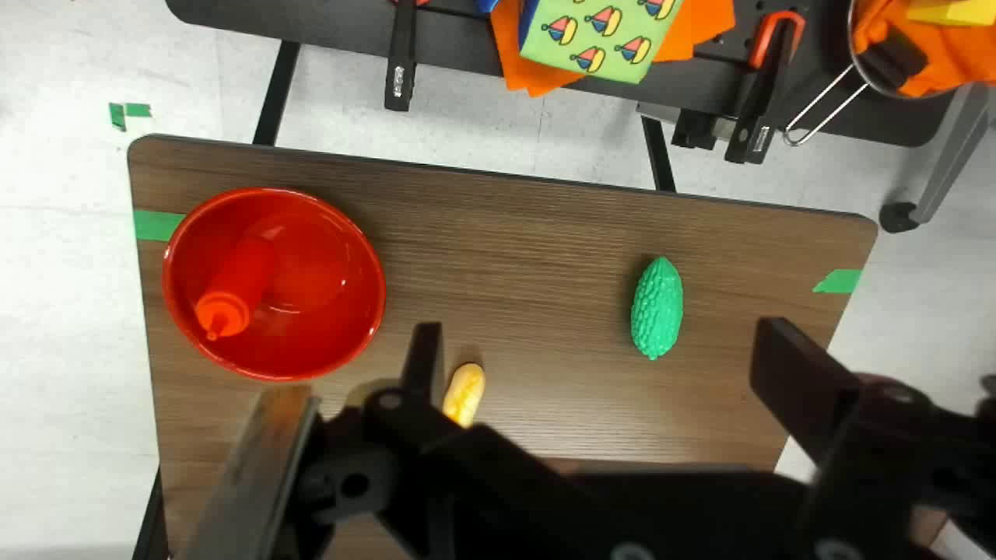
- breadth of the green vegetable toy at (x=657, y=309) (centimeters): 4.5
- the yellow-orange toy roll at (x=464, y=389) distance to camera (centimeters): 52.2
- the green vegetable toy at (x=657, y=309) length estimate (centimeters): 9.4
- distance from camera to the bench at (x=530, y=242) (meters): 0.495
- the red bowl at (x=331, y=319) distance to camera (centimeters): 49.4
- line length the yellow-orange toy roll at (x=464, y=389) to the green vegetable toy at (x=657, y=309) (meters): 0.188
